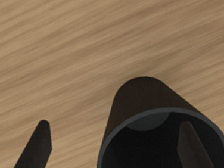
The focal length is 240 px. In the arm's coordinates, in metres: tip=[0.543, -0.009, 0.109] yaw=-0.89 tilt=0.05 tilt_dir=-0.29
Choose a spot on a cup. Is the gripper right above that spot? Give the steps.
Cup: pixel (153, 135)
Spot straight below the gripper: (110, 68)
Error right in the picture: about 0.045 m
Error up in the picture: about -0.067 m
Picture right, in the arm's axes = (cos(yaw), sin(yaw)) = (cos(-0.89), sin(-0.89)) = (0.629, -0.777)
Picture up, in the arm's axes = (-sin(yaw), cos(yaw)) = (0.777, 0.629)
Move = error right * picture right + error up * picture up = 0.045 * (0.629, -0.777) + (-0.067) * (0.777, 0.629) = (-0.024, -0.077) m
Target = tip + move = (0.543, -0.009) + (-0.024, -0.077) = (0.519, -0.086) m
Length of the move = sqrt((-0.024)^2 + (-0.077)^2) = 0.081 m
Lined up (within 0.02 m)? 0.081 >= 0.02, so no
